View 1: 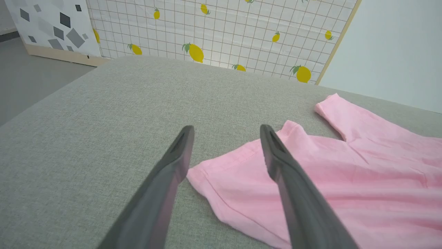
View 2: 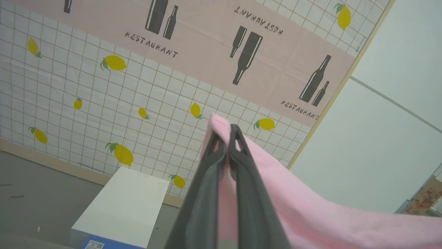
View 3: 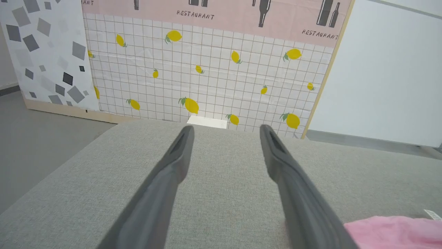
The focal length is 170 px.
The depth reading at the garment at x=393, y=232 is 21.3cm.
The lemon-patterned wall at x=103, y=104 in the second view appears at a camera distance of 61.5cm.
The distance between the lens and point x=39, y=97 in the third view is 103.1cm.
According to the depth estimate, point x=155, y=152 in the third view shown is 35.2cm from the camera.
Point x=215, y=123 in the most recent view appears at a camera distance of 95.1cm.
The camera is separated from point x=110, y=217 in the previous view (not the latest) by 51.8cm.
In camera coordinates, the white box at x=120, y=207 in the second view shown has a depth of 55.9cm.
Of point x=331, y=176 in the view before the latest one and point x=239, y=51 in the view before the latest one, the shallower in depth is point x=239, y=51 in the view before the latest one.
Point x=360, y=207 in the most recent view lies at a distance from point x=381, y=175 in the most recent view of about 14.7cm.
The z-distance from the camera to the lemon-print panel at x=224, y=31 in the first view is 82.3cm.
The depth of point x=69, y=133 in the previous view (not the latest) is 65.2cm.
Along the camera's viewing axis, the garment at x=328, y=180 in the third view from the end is 18.9cm out.
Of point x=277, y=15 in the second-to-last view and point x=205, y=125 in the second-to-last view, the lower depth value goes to point x=277, y=15 in the second-to-last view.
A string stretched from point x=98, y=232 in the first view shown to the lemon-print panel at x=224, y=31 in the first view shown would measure 86.9cm.
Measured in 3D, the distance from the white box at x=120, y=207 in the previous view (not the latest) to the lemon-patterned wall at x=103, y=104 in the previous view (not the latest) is 37.0cm.
